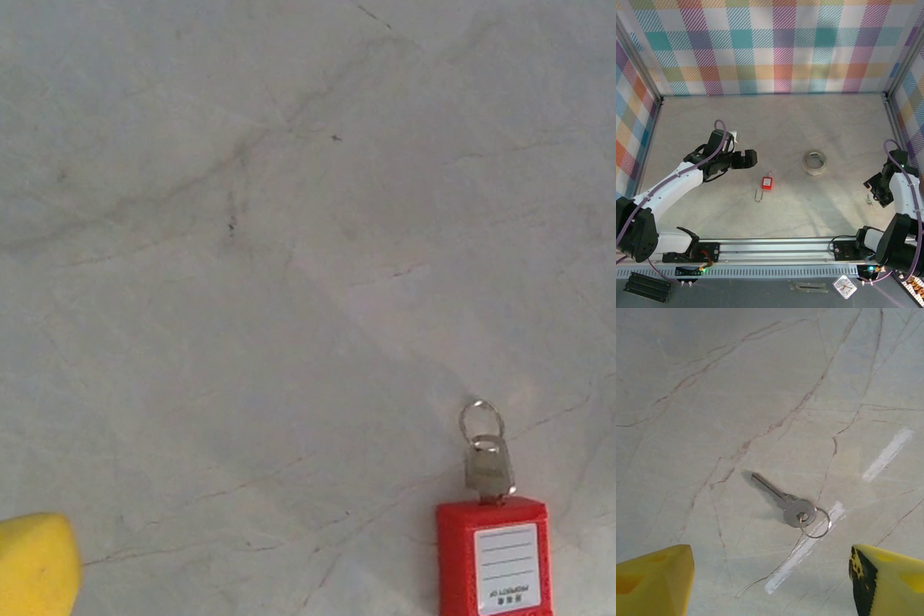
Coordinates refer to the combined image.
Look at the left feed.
How far do you have to raise or lower the gripper, in its own frame, to point straight at the padlock at pixel (495, 567)? No need to be exact. 10 cm down
How much does the wrist need to advance for the fingertips to be even with the padlock at pixel (495, 567)? No need to be exact. 9 cm
distance left right from fingers to the padlock at pixel (495, 567)? No need to be exact. 4 cm to the right
